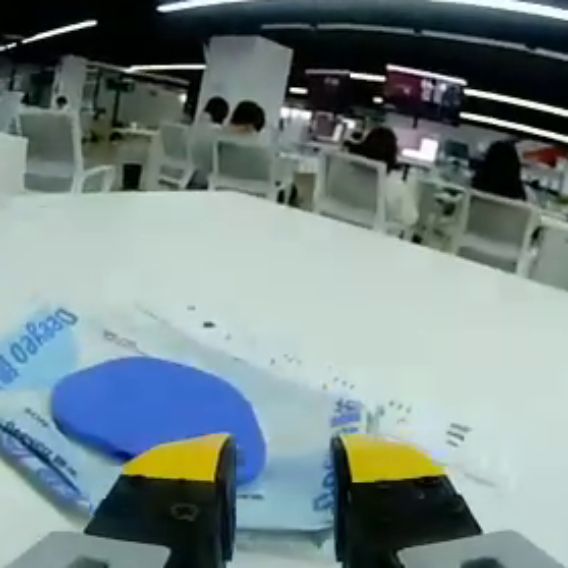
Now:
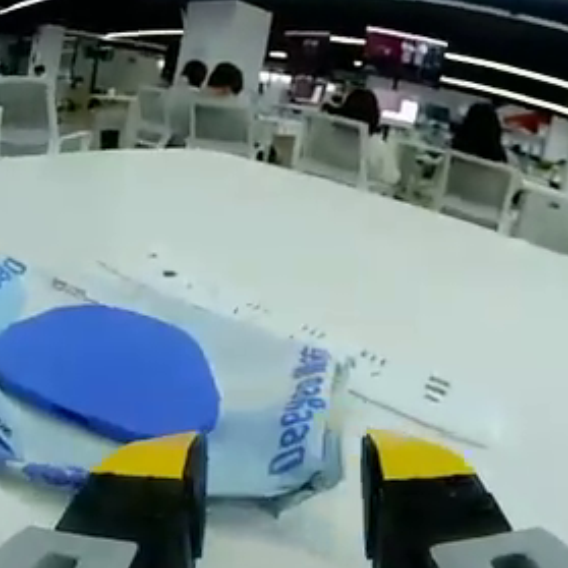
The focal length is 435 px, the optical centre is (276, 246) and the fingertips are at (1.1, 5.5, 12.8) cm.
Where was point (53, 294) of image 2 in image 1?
[105, 344]
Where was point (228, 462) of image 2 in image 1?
[276, 500]
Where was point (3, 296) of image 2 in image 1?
[57, 345]
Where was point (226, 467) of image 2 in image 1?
[275, 504]
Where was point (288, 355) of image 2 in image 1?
[324, 405]
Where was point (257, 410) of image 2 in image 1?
[300, 455]
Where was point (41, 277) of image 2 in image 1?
[92, 328]
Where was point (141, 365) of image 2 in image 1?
[194, 414]
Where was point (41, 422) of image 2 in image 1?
[105, 464]
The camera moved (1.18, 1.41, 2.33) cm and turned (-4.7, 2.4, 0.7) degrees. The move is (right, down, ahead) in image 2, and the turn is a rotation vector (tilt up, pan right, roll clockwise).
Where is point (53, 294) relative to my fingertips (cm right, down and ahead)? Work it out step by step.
In image 1: (105, 344)
Lens distortion: too large to triangulate
Depth: about 22.1 cm
Right of the camera: about -12.5 cm
Down from the camera: about 2.7 cm
From the fingertips = (right, down, depth) - fingertips = (-12.5, 2.7, 22.1) - (1.1, 5.5, 12.8) = (-13.6, -2.8, 9.3) cm
Is that point where the fingertips would close? no
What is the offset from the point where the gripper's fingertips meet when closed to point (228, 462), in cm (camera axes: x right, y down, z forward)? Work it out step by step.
In image 1: (276, 500)
Lens distortion: too large to triangulate
Depth: about 13.8 cm
Right of the camera: about -1.7 cm
Down from the camera: about 7.6 cm
From the fingertips = (right, down, depth) - fingertips = (-1.7, 7.6, 13.8) - (1.1, 5.5, 12.8) = (-2.8, 2.1, 1.0) cm
Is that point where the fingertips would close? no
